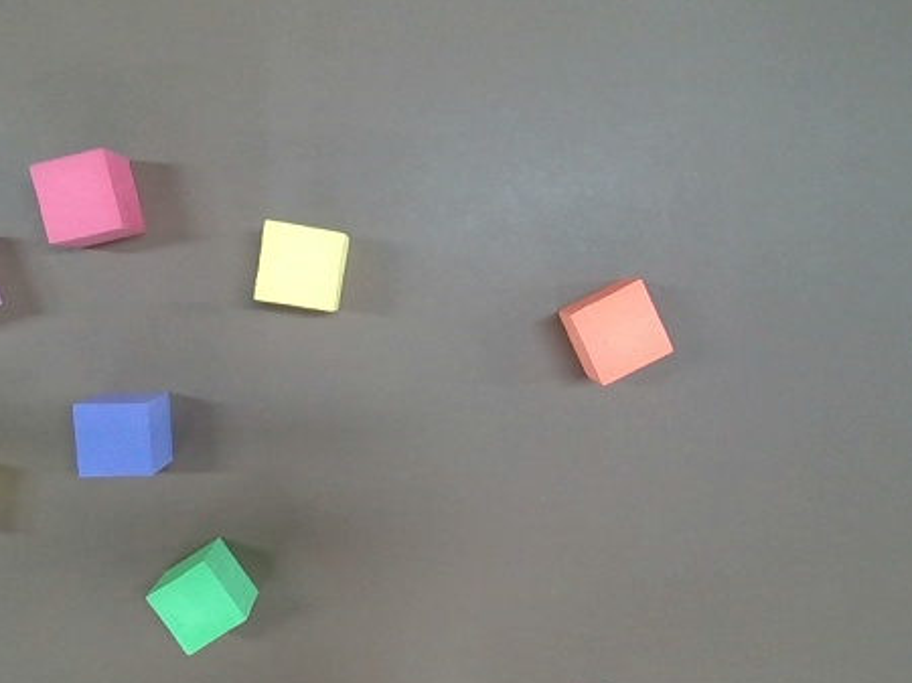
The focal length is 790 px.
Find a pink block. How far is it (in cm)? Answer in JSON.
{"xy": [90, 201], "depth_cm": 58.6}
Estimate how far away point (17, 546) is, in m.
0.69
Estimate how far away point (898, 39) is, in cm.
61.1
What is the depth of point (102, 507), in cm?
68.7
